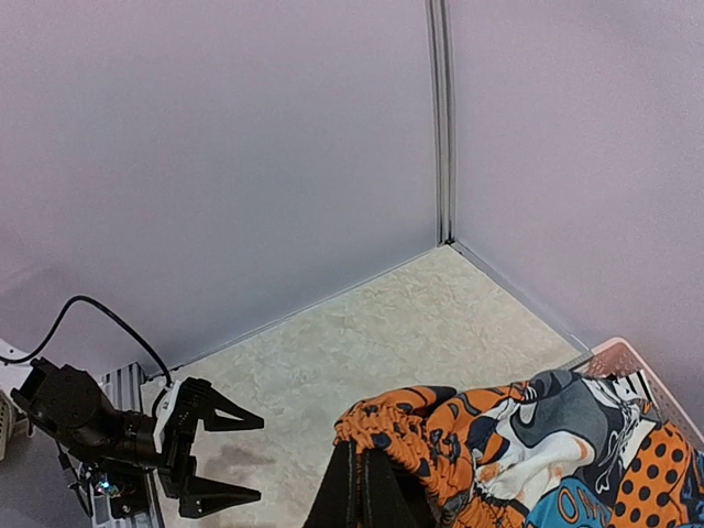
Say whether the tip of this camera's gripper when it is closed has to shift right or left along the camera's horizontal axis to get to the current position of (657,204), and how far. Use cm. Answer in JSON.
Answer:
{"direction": "right", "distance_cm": 37.1}

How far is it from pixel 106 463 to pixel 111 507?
0.269 ft

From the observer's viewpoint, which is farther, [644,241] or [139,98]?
[139,98]

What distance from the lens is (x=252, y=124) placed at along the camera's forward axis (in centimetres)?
52.8

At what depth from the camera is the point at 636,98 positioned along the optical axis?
32.2 cm

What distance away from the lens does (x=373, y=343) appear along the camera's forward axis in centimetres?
63.4

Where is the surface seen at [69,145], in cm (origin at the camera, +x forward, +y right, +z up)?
(40.3, -39.7, 16.3)

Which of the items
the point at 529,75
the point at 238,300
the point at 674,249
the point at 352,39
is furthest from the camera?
the point at 238,300

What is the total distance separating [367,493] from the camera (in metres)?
0.066

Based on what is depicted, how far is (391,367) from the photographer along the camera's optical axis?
1.939 feet

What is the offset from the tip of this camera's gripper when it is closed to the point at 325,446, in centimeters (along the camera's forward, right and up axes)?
(40.5, -4.3, -21.3)

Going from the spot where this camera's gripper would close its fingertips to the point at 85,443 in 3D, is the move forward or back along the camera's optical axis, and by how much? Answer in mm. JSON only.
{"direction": "forward", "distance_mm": 178}

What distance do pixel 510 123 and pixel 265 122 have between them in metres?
0.386

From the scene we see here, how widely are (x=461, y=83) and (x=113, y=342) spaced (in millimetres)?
801

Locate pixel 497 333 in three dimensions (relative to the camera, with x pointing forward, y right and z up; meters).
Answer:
(0.606, 0.247, -0.123)

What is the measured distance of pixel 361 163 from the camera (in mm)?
658

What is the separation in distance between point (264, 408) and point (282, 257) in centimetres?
27.3

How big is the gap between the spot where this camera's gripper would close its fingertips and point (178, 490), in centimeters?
31.8

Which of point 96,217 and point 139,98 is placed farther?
point 96,217

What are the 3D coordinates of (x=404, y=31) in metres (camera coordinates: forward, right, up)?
(0.551, 0.085, 0.392)

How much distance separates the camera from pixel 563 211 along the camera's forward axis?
0.510m

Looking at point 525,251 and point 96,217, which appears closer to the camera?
point 96,217

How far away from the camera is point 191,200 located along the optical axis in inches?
21.39

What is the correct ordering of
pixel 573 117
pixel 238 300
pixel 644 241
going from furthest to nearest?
1. pixel 238 300
2. pixel 573 117
3. pixel 644 241

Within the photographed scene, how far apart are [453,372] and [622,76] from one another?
1.595ft

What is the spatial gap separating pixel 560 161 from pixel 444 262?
344mm

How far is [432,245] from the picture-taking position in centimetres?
86.4
